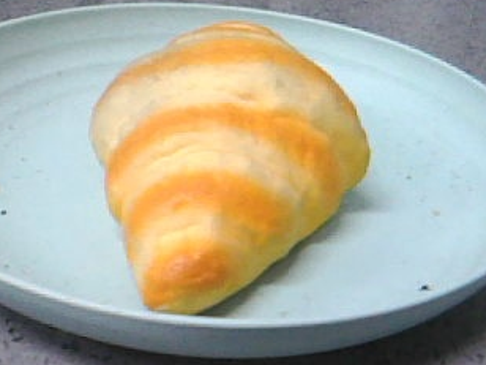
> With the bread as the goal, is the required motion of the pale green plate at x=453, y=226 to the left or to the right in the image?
left
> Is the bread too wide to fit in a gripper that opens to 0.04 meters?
Yep
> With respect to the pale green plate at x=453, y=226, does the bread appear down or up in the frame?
up
